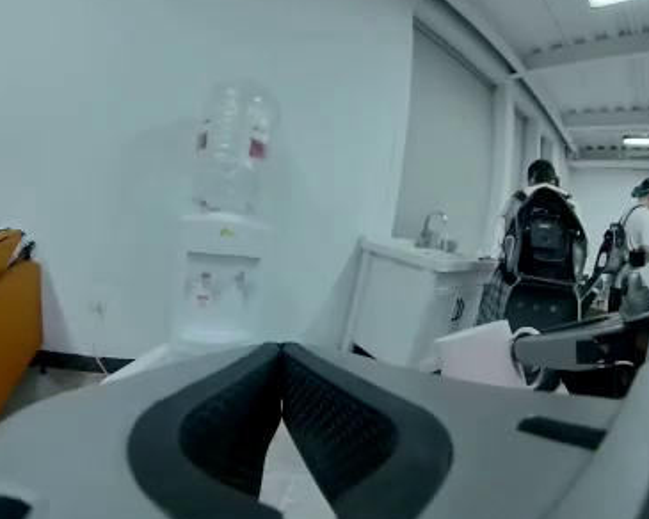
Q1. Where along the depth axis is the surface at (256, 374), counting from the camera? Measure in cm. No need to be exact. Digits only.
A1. 9

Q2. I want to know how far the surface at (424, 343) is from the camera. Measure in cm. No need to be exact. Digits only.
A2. 134

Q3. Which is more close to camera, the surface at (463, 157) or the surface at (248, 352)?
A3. surface at (248, 352)

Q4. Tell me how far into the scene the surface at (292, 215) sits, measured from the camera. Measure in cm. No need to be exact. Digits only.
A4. 131

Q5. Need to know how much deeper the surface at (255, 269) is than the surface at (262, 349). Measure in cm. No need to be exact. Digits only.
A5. 77

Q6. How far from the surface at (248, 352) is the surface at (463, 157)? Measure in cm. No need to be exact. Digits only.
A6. 271

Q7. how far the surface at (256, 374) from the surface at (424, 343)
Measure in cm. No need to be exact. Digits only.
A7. 141

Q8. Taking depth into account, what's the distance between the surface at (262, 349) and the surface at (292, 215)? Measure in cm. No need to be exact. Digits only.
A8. 124

